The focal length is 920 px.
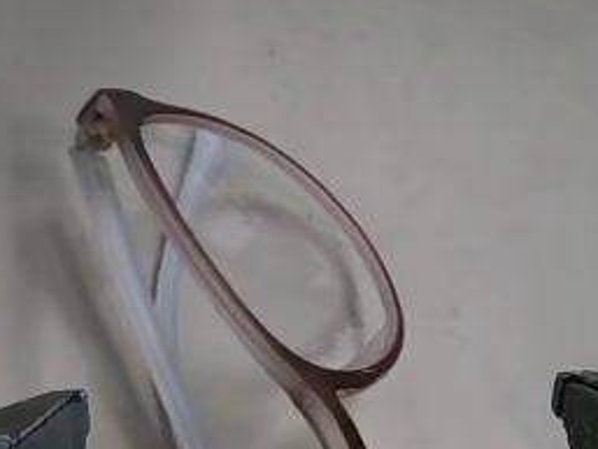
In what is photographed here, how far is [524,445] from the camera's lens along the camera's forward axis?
150 millimetres

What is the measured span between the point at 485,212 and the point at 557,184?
0.058ft

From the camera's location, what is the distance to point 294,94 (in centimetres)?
17.3

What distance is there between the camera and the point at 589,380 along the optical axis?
4.07 inches

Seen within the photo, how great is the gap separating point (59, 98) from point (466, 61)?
8.1 centimetres

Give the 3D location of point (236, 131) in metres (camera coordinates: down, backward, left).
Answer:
(-0.016, -0.163, 0.011)

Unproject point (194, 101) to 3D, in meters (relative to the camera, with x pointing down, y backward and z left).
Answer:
(-0.022, -0.165, 0.019)

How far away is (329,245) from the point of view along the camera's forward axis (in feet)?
0.521

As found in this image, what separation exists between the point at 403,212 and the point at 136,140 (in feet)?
0.162

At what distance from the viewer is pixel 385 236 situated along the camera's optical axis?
163mm

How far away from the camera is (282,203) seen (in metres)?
0.160

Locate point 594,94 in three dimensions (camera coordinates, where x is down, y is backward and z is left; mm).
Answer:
(-26, -193, -59)

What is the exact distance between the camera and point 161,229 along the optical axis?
5.90 inches

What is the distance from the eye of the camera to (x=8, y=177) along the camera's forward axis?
0.487 feet

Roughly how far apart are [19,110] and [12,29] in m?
0.017

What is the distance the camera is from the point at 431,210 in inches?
6.63

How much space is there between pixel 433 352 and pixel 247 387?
0.033 meters

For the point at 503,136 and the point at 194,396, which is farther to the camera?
the point at 503,136

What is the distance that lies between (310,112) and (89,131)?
4.2 centimetres

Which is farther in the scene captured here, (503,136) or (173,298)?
(503,136)
